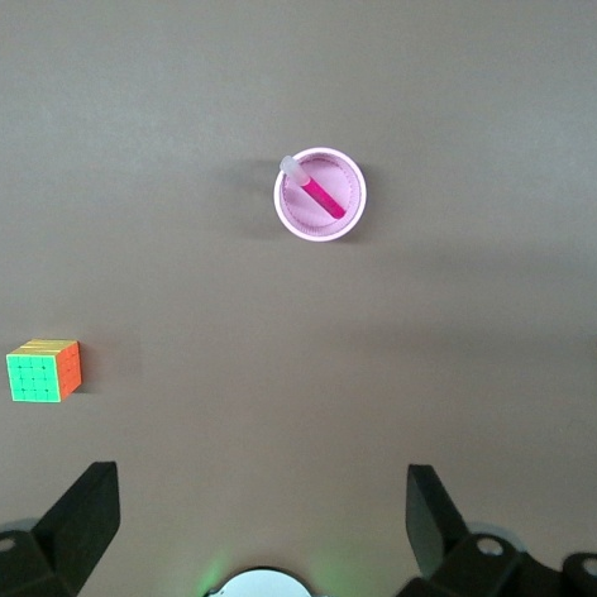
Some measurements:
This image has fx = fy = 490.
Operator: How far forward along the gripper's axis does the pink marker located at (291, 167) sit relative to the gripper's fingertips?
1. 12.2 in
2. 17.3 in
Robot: 1. 12.2 in
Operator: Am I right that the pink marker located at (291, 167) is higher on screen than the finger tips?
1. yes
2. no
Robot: 1. yes
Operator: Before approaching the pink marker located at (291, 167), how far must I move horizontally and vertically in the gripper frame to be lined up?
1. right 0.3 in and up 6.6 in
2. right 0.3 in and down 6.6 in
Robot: 1. right 0.3 in and up 6.6 in
